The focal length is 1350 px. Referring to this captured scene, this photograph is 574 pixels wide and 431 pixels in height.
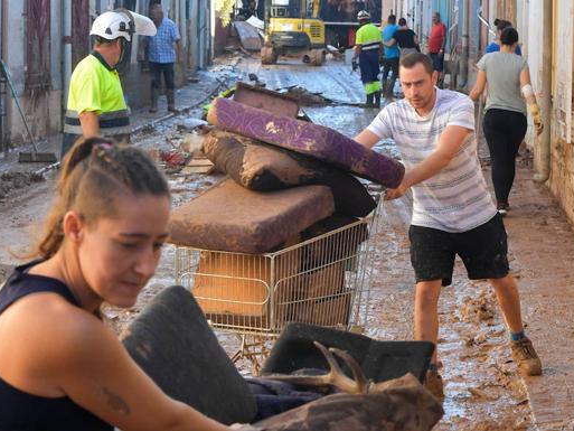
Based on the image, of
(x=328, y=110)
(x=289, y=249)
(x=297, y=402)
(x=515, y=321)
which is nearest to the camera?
(x=297, y=402)

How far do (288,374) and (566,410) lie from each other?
268cm

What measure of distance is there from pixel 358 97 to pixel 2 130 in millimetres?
14609

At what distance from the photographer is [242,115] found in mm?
6441

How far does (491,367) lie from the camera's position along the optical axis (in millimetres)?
7805

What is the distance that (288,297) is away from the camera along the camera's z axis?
637 centimetres

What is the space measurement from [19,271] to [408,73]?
158 inches

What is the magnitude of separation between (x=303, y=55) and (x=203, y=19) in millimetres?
5818

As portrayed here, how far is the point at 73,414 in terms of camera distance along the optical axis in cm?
308

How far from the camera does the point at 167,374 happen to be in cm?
399

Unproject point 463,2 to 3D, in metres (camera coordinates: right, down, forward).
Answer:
(4.42, -5.31, 33.63)

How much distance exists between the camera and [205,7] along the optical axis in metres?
45.2

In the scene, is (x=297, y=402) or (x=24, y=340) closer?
(x=24, y=340)

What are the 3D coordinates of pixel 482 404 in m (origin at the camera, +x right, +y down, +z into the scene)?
(1.04, 1.00, 7.12)

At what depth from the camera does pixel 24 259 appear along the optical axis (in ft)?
11.5

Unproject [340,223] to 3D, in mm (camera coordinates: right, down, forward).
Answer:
(259, 38, 6501)

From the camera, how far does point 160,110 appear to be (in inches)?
1072

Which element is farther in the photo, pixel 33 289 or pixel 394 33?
pixel 394 33

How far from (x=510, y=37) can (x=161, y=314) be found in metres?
9.65

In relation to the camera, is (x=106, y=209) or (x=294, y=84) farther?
(x=294, y=84)

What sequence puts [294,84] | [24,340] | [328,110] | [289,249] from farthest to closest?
[294,84] > [328,110] > [289,249] > [24,340]

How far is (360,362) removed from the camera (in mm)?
4688

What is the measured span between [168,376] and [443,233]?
130 inches
